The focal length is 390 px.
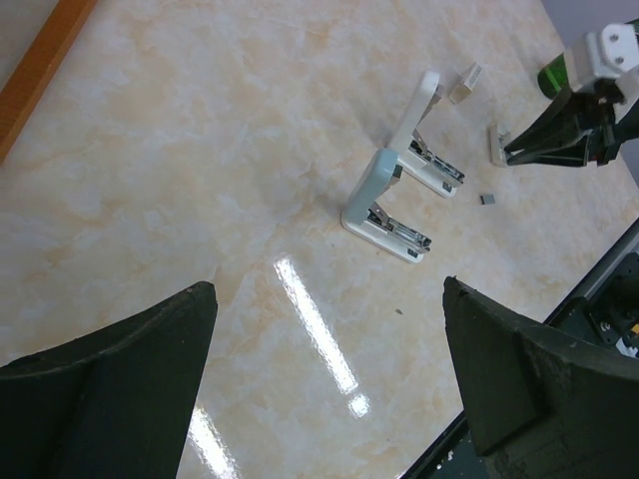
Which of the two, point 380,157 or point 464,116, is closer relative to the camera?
point 380,157

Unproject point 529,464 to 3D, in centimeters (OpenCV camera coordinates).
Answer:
(4.4, 4.8, 8.3)

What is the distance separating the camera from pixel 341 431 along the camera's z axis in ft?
1.166

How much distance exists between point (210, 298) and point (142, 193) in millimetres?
220

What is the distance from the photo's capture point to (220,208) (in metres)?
0.351

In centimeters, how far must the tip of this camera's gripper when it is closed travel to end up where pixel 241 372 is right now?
21.3

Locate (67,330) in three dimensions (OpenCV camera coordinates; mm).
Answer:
(-186, 66, 279)

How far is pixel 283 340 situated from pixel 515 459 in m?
0.276

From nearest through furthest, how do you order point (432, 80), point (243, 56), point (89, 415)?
point (89, 415), point (432, 80), point (243, 56)

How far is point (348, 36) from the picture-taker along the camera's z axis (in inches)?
18.65

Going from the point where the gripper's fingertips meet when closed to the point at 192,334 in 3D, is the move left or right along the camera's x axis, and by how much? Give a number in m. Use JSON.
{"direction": "left", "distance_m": 0.043}

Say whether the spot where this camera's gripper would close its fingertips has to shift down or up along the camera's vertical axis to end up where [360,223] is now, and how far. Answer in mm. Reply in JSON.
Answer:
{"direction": "up", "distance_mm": 36}

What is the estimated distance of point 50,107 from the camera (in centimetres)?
30.6

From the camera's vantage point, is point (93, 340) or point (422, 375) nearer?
point (93, 340)

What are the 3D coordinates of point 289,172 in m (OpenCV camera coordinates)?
(-0.036, -0.068, 0.392)

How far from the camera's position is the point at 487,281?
1.596ft

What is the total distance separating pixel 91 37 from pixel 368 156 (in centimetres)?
28.7

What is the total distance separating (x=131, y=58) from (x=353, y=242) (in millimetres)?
270

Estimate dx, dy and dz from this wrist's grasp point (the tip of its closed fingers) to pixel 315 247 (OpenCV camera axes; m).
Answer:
(-0.010, -0.011, 0.237)

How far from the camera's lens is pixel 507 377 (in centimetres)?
9.2

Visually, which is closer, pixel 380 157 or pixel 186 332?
pixel 186 332

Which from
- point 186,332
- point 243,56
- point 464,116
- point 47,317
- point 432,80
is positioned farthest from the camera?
point 464,116

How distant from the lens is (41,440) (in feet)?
0.208

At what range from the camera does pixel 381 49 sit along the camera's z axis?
0.496 meters

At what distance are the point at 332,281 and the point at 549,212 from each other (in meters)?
0.392

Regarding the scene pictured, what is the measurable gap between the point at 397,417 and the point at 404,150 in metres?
0.280

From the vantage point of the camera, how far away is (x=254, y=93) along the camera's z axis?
395 mm
